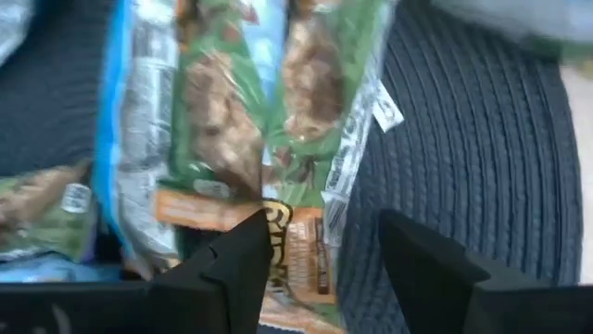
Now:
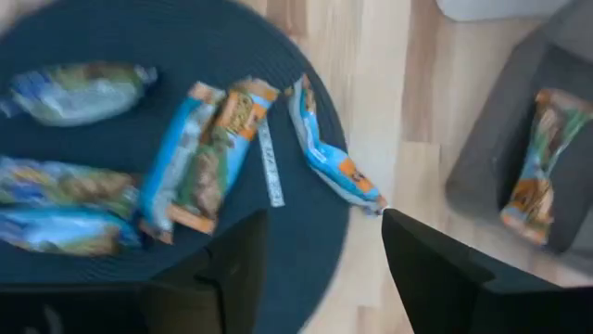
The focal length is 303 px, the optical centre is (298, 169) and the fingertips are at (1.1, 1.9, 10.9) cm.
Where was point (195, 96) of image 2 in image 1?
out of view
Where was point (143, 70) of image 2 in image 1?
out of view
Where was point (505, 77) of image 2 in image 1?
out of view
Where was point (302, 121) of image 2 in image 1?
out of view
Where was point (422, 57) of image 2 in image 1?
out of view
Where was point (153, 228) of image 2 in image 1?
[145, 261]
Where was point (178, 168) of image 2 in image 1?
[150, 106]
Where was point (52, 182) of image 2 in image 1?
out of view
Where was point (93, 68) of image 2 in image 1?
out of view
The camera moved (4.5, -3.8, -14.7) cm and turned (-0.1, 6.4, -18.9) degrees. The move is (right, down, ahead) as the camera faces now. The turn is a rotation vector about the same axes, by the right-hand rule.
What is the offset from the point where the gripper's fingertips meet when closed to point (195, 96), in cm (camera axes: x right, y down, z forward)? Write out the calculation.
In image 1: out of view, so can't triangulate
Depth ≈ 25.5 cm
Right of the camera = (x - centre x) · depth / focal length = (195 - 298) · 25.5 / 303 = -8.7 cm
Down from the camera = (y - centre y) · depth / focal length = (96 - 169) · 25.5 / 303 = -6.1 cm
Offset = (right, down, depth) - fingertips = (-8.7, -6.1, 25.5) - (1.1, 1.9, 10.9) = (-9.8, -8.0, 14.6) cm
Between the fingers? no
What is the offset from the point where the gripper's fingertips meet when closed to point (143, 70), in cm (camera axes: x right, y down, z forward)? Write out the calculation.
In image 1: out of view, so can't triangulate
Depth ≈ 25.6 cm
Right of the camera ≈ -13.2 cm
Down from the camera ≈ -8.5 cm
Offset = (right, down, depth) - fingertips = (-13.2, -8.5, 25.6) - (1.1, 1.9, 10.9) = (-14.3, -10.4, 14.7) cm
Between the fingers? no
